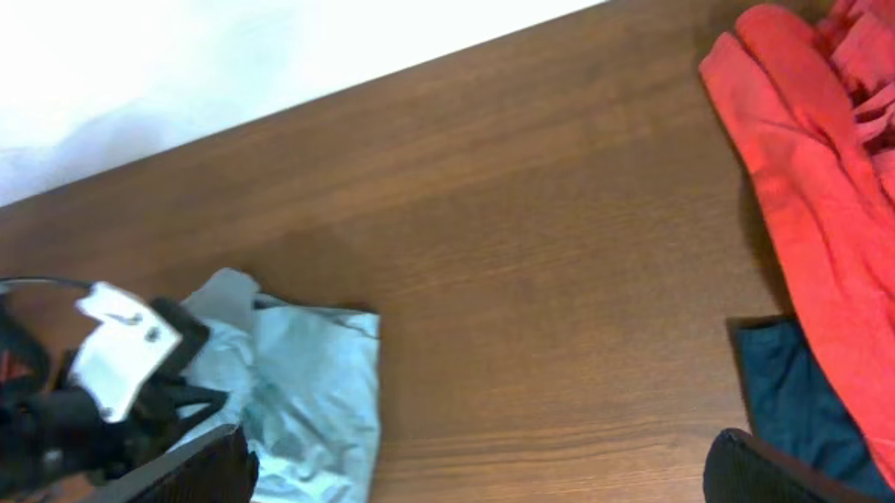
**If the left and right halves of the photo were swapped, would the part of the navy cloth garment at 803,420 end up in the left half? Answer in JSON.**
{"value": "yes"}

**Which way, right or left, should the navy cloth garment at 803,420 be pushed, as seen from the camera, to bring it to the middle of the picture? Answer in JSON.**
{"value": "left"}

